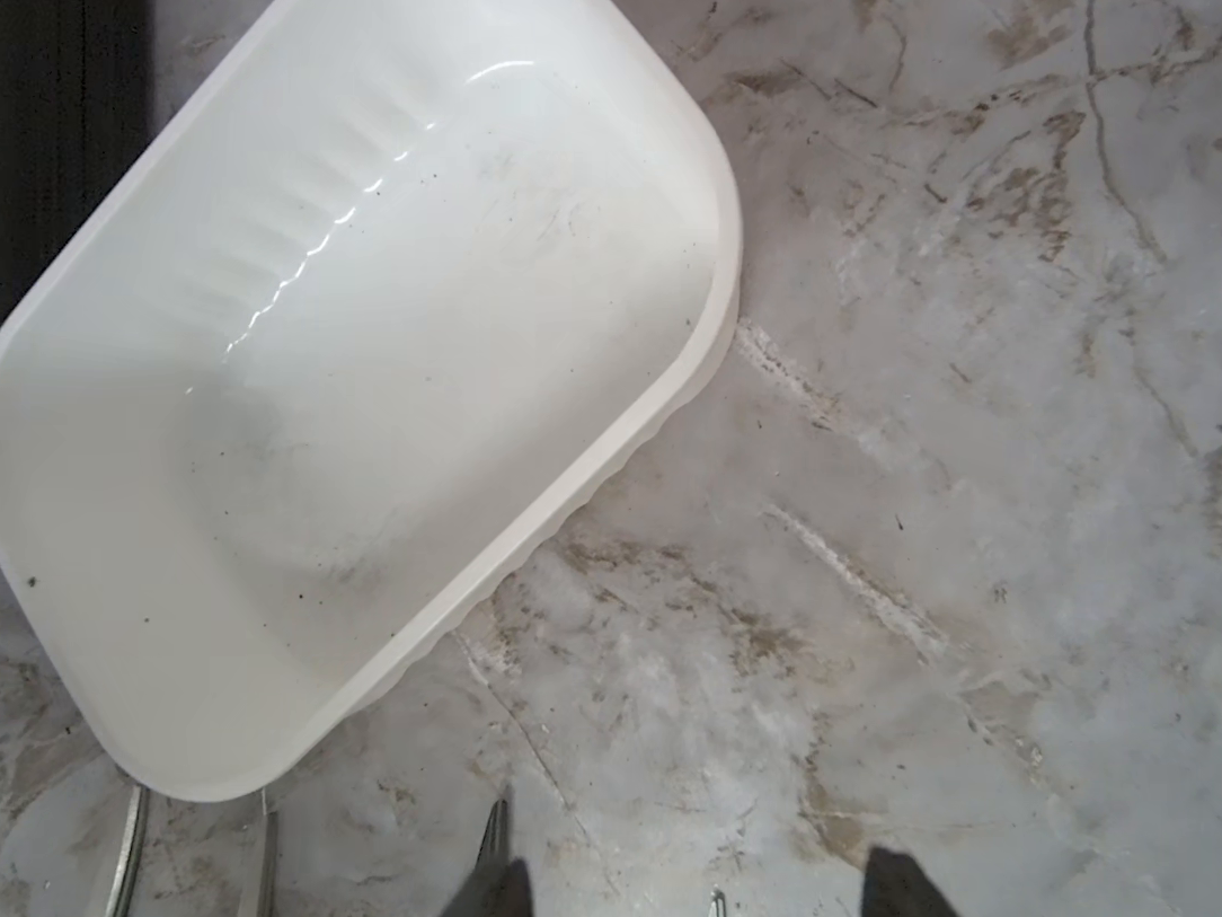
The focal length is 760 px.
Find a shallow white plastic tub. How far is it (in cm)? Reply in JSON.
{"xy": [381, 309], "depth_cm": 28.6}
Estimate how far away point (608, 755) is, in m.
0.26
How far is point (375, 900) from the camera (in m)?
0.28
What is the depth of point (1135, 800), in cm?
22.4
